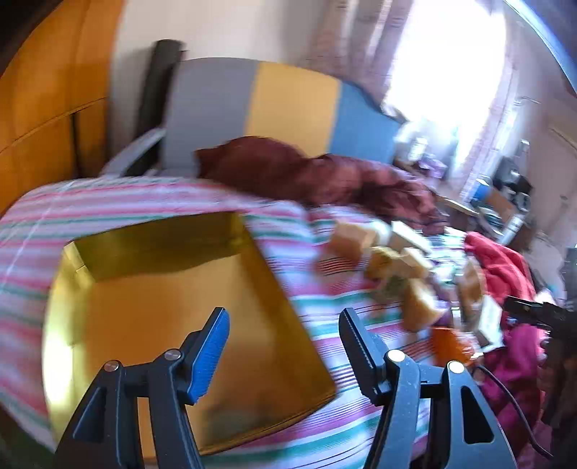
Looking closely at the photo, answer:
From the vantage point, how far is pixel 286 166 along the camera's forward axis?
0.417 meters

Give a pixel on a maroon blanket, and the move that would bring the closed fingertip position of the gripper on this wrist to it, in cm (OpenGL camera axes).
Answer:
(306, 170), offset (4.4, 19.1, -27.4)

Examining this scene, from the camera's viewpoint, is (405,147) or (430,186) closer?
(430,186)

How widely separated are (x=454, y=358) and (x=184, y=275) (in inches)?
16.17

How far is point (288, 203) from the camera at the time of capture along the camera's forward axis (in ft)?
1.518

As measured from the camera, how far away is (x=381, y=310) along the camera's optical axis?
31.3cm

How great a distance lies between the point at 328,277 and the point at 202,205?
26.7 centimetres

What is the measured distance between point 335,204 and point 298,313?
0.353 meters

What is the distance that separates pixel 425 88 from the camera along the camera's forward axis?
0.951m

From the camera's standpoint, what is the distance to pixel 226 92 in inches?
28.96

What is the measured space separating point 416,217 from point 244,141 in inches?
20.01

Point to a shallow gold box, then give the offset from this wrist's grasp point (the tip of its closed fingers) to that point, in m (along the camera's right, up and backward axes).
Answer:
[155,224], offset (-0.175, 0.073, -0.136)

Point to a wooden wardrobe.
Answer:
(43, 108)

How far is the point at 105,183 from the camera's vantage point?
393mm

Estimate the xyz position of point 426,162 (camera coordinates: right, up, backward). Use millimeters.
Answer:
(987, 618, -1206)

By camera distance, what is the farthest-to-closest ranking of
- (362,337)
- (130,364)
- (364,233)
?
1. (364,233)
2. (130,364)
3. (362,337)

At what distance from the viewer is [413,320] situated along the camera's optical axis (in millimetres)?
282

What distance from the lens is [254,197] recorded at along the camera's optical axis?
0.451 m

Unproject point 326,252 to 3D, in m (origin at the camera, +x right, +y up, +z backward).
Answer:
(0.076, -0.001, -0.389)

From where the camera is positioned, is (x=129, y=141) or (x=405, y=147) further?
(x=405, y=147)
